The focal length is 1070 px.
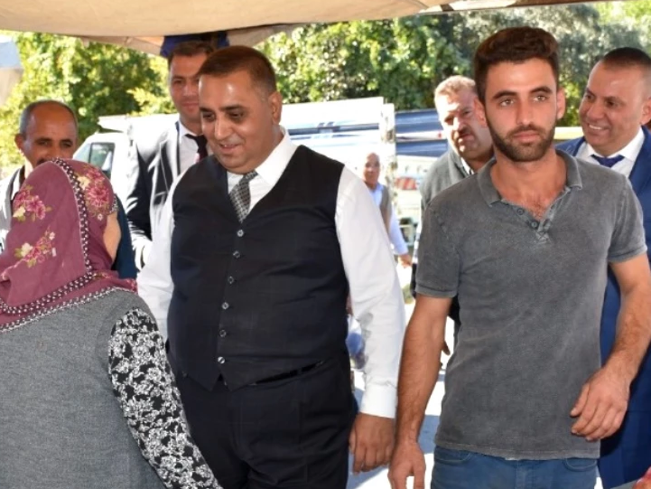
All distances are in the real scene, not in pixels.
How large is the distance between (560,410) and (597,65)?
1.49 metres

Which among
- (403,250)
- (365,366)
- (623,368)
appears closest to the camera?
(623,368)

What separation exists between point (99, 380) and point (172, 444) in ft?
0.72

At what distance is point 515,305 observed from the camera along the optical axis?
2839 millimetres

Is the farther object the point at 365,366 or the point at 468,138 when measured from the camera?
the point at 468,138

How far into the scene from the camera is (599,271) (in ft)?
9.44

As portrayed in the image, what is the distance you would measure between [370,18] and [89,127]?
80.6ft

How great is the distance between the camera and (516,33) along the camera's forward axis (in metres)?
2.86

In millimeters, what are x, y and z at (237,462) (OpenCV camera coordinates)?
(-264, 658, 3197)

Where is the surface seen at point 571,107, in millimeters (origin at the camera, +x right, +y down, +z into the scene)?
(6690, -3737, 29715)

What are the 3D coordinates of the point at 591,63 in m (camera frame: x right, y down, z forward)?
(6.66, -4.52, 27.36)

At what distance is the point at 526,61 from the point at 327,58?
23.3 m

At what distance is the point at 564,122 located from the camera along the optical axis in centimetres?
3031

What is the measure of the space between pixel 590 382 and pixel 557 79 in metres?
0.80

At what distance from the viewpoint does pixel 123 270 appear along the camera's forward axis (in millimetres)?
4181

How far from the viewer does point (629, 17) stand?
31332 mm

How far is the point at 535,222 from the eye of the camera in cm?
284

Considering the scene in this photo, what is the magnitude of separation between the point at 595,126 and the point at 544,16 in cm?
2553

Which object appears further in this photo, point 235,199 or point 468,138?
point 468,138

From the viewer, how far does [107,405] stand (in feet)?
7.93

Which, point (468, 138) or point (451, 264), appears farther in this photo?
point (468, 138)

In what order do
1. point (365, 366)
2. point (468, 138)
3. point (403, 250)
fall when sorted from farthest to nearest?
point (403, 250) > point (468, 138) > point (365, 366)

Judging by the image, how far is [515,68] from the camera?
9.27 feet
